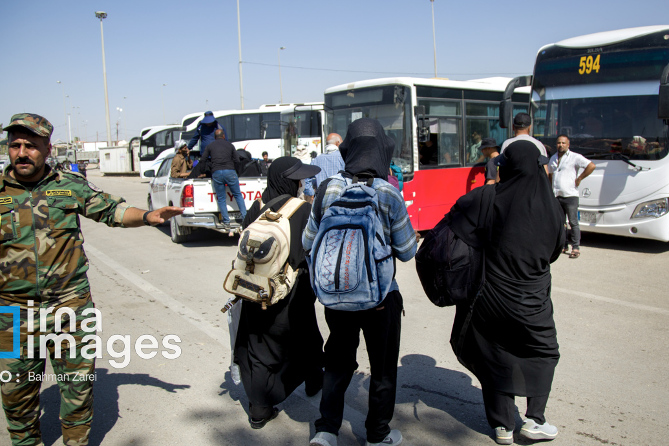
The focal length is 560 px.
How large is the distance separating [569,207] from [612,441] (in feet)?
19.0

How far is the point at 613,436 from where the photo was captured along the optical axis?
3390 millimetres

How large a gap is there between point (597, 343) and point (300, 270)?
3078mm

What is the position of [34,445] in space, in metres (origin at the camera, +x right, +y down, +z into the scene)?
(-1.74, 1.29, 3.22)

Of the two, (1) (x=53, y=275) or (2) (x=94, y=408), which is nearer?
(1) (x=53, y=275)

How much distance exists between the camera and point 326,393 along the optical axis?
314 cm

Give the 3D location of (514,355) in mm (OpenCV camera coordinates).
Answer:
(1038, 768, 3201)

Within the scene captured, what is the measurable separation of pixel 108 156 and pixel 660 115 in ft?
143

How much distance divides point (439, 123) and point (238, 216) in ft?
13.6

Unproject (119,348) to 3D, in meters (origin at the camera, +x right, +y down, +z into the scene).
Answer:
(-1.96, 1.14, 5.04)

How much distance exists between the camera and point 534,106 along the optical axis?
999 cm

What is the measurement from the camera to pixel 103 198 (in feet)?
10.7

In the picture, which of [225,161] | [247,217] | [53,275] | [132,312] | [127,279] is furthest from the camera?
[225,161]

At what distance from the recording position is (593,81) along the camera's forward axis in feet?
30.0

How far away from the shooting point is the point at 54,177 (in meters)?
3.16

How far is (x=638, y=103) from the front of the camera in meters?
8.64

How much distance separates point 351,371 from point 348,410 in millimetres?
800

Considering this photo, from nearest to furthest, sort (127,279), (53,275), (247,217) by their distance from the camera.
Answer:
(53,275), (247,217), (127,279)

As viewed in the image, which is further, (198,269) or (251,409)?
(198,269)

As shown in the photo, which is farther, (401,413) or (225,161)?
(225,161)

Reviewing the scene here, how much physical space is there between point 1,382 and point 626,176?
8710 mm

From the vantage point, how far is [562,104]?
961cm

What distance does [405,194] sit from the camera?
10053mm
